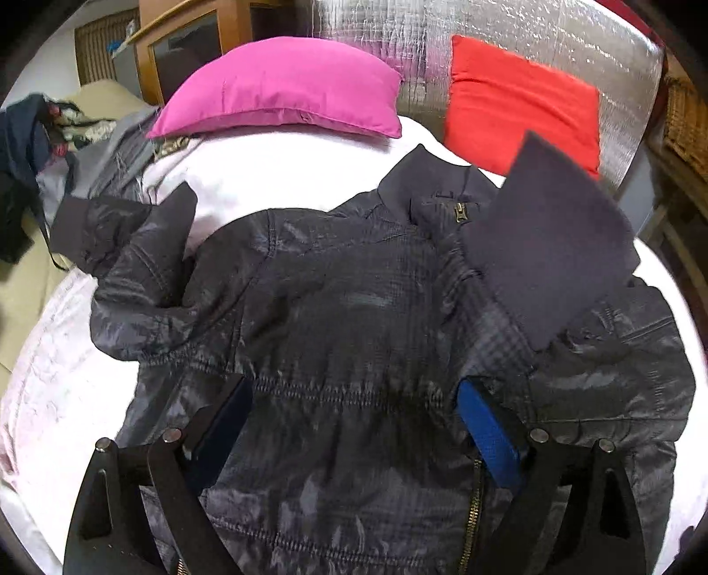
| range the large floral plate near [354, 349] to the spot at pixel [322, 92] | Large floral plate not visible. |
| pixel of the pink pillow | [283, 97] |
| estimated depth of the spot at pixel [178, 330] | 16.2cm. |
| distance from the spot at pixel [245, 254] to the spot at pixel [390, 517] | 23.9cm. |
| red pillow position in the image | [522, 102] |
